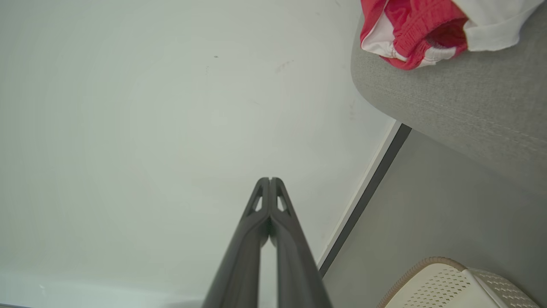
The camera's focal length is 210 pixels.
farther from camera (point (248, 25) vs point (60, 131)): point (60, 131)
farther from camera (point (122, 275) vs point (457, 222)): point (122, 275)
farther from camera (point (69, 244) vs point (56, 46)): point (69, 244)
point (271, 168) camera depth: 66.0 cm
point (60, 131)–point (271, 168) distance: 59.6 cm
